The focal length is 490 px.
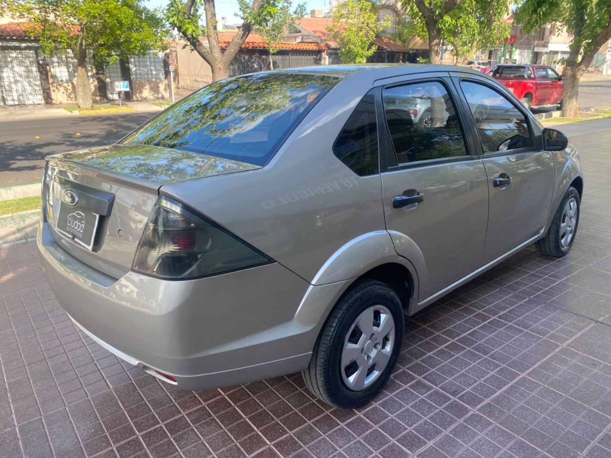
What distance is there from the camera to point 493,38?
794 inches

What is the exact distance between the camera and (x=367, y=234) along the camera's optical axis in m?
2.47

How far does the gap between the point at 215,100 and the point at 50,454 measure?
2.10m

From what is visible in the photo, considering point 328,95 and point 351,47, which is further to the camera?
point 351,47

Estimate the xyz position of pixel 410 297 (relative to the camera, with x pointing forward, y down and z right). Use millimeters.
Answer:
(2996, 415, 635)

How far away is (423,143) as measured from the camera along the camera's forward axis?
9.55 ft

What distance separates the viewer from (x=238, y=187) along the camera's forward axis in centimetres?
202

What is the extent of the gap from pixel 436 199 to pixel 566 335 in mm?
1459

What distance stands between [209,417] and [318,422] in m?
0.59

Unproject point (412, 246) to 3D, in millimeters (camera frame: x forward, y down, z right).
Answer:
(2764, 100, 599)

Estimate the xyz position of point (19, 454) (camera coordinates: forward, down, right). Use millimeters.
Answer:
(2393, 1091, -1382)

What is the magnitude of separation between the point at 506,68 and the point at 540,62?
105 feet

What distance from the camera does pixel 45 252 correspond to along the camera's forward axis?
2623 millimetres

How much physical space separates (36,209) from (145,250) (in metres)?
4.81

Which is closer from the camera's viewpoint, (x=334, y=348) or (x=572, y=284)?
(x=334, y=348)

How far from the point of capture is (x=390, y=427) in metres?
2.54

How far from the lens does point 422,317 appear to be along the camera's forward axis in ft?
12.1

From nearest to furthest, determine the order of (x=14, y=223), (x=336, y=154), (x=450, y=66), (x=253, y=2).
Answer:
(x=336, y=154), (x=450, y=66), (x=14, y=223), (x=253, y=2)

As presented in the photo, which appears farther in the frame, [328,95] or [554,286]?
[554,286]

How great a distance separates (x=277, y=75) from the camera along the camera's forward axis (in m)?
3.08

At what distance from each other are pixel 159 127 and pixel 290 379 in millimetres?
1733

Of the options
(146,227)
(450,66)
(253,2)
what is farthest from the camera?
(253,2)

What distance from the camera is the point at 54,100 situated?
78.7 feet
